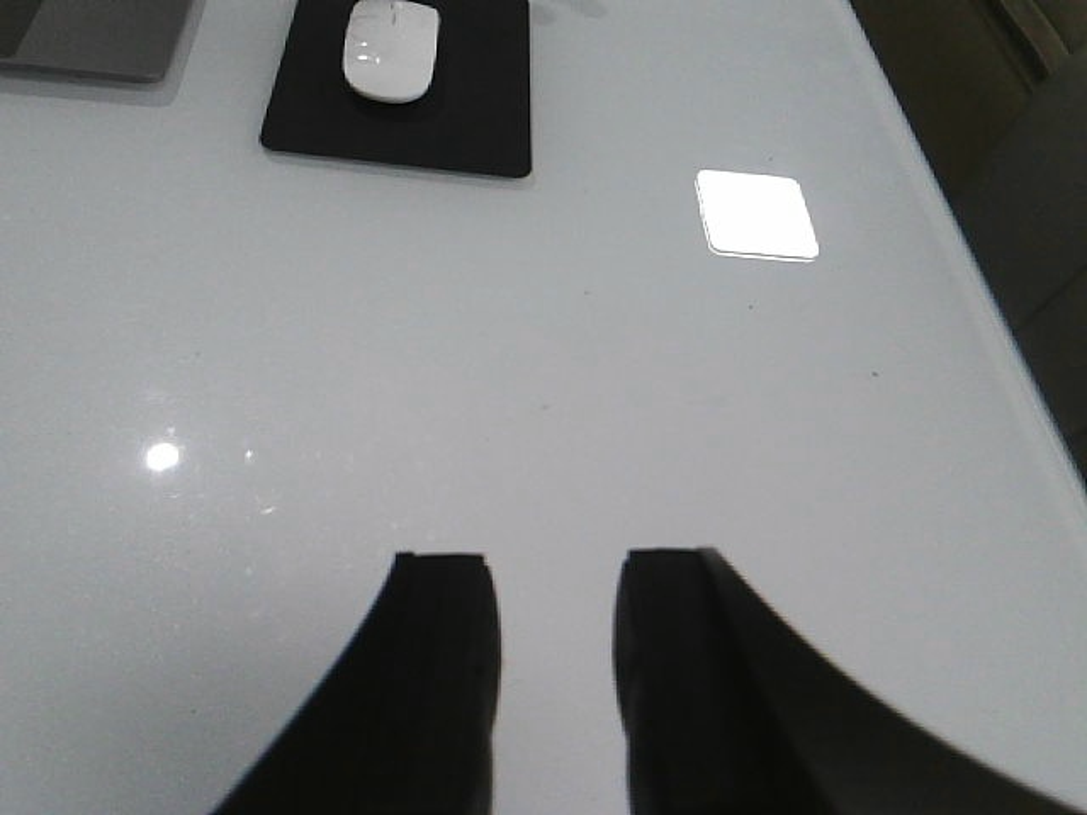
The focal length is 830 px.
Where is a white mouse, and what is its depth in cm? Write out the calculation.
Pixel: (391, 43)
Edge pixels: (346, 43), (433, 57)
Size in the image = √((433 - 346)² + (57 - 43)²) = 88 px
Real size ≈ 5.6 cm
Depth = focal length · real size / size in the image = 830 · 5.6 / 88 = 52.8 cm
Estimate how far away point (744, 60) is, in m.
0.64
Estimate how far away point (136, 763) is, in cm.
30.4
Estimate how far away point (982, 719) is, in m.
0.36
